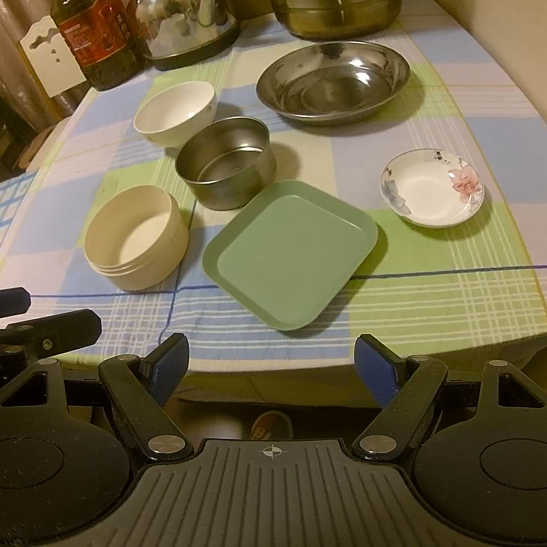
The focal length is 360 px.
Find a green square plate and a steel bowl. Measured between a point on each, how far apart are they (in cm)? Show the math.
Green square plate: at (292, 248), depth ~ 34.2 cm
Steel bowl: at (327, 83), depth ~ 48.6 cm
Gap across the image ~ 25.5 cm
Depth gap = 48.6 - 34.2 = 14.4 cm
Straight-line distance = sqrt(gap across the image**2 + depth gap**2) = sqrt(25.5**2 + 14.4**2) = 29.3 cm
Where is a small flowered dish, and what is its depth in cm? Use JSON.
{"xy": [431, 187], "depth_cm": 33.9}
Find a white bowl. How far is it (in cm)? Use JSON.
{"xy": [137, 237], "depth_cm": 41.6}
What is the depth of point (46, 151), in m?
1.37
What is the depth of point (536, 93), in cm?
35.8
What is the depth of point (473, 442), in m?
0.05
